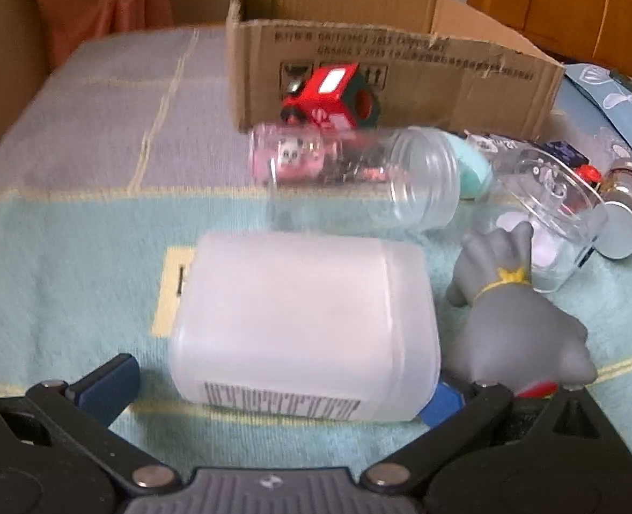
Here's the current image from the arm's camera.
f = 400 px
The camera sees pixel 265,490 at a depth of 5.5 centimetres.
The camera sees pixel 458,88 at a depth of 24.8 centimetres.
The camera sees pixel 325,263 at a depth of 13.3 centimetres.
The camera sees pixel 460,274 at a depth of 16.5 centimetres.
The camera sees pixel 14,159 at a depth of 21.3 centimetres.
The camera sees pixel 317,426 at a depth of 13.7 centimetres.
